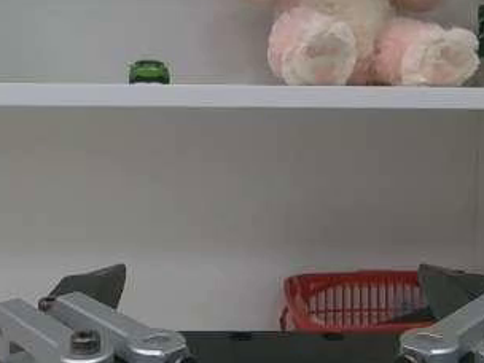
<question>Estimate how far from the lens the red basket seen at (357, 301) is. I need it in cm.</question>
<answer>The red basket seen at (357, 301) sits about 79.1 centimetres away.</answer>
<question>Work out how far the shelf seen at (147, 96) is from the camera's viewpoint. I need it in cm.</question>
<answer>I'd estimate 50.8 centimetres.</answer>
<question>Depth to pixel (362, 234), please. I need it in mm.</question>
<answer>792 millimetres, roughly.</answer>
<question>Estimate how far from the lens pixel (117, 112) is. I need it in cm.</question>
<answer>About 74.2 centimetres.</answer>
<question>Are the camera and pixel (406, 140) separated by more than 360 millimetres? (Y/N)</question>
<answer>Y.</answer>
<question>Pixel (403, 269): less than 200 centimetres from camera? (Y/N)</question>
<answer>Y.</answer>
